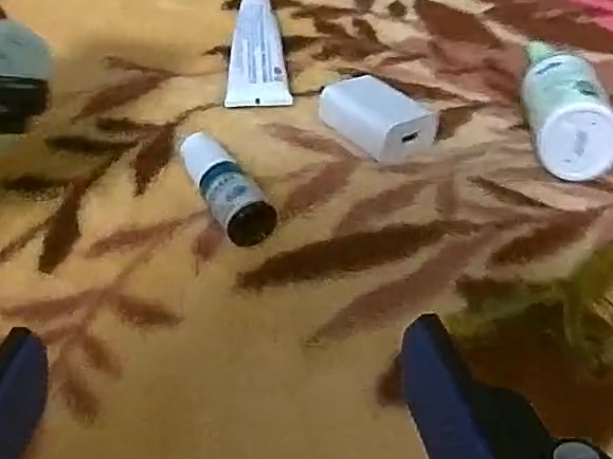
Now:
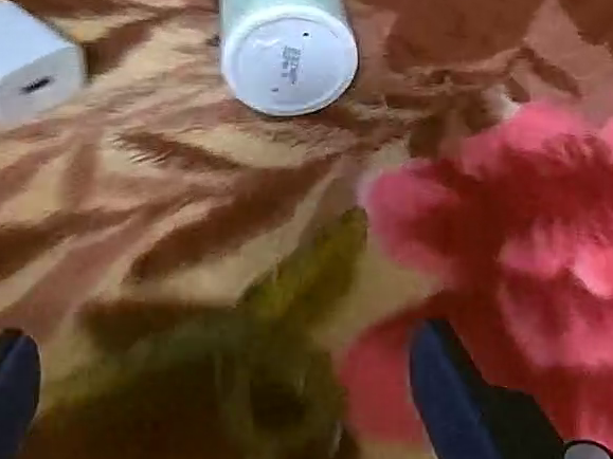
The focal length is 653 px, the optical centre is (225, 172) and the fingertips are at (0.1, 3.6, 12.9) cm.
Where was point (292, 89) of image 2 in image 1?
[578, 161]
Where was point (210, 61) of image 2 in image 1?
[515, 140]
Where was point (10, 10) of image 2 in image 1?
[379, 83]
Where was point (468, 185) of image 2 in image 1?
out of view
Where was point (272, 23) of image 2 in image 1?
[576, 113]
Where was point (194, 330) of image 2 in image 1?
[531, 296]
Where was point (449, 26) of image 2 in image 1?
out of view
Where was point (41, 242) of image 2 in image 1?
[427, 237]
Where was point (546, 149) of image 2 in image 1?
out of view
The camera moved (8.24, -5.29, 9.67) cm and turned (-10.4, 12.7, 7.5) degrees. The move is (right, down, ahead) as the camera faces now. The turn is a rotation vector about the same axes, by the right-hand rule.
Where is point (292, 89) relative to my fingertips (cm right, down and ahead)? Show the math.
In image 1: (578, 161)
Lens distortion: too large to triangulate
Depth ≈ 22.6 cm
Right of the camera = (x - centre x) × depth / focal length = (292 - 225) × 22.6 / 653 = 2.3 cm
Down from the camera = (y - centre y) × depth / focal length = (89 - 172) × 22.6 / 653 = -2.9 cm
From the fingertips = (right, down, depth) - fingertips = (2.3, -2.9, 22.6) - (0.1, 3.6, 12.9) = (2.2, -6.5, 9.7) cm
Between the fingers? no
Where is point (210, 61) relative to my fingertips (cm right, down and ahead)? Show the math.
In image 1: (515, 140)
Lens distortion: too large to triangulate
Depth ≈ 25.6 cm
Right of the camera = (x - centre x) × depth / focal length = (210 - 225) × 25.6 / 653 = -0.6 cm
Down from the camera = (y - centre y) × depth / focal length = (61 - 172) × 25.6 / 653 = -4.4 cm
From the fingertips = (right, down, depth) - fingertips = (-0.6, -4.4, 25.6) - (0.1, 3.6, 12.9) = (-0.7, -8.0, 12.7) cm
Between the fingers? no
